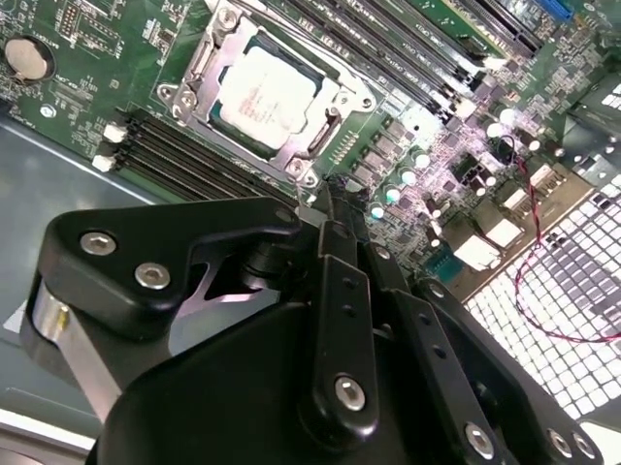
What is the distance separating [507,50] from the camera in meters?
0.194

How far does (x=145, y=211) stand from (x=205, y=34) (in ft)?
0.453

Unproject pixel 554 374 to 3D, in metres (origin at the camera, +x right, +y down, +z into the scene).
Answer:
(0.109, 0.064, 0.169)

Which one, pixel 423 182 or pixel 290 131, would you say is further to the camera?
pixel 423 182

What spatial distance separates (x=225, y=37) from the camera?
0.615 ft

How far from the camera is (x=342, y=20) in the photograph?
18.6cm

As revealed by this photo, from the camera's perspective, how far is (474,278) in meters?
0.238

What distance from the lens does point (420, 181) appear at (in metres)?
0.233

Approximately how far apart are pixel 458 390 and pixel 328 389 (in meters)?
0.029

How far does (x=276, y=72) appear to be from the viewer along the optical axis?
7.63 inches

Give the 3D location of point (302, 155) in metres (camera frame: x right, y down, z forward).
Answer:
(-0.004, -0.043, 0.221)

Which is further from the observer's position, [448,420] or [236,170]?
[236,170]

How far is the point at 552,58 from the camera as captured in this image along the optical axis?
0.196 metres

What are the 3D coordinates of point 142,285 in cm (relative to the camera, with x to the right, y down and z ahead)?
(-3.0, 1.0, 6.9)

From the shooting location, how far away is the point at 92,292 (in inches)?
2.66

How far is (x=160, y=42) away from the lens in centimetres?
19.5

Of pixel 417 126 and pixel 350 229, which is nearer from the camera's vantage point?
pixel 350 229

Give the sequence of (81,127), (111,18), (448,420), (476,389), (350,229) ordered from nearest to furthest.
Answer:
(448,420) < (476,389) < (350,229) < (111,18) < (81,127)

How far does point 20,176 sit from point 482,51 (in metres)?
0.258

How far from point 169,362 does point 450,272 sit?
0.226 metres

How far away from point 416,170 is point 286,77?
93 mm

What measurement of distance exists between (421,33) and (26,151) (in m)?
0.222

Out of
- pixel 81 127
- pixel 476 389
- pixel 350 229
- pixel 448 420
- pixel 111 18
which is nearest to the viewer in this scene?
pixel 448 420
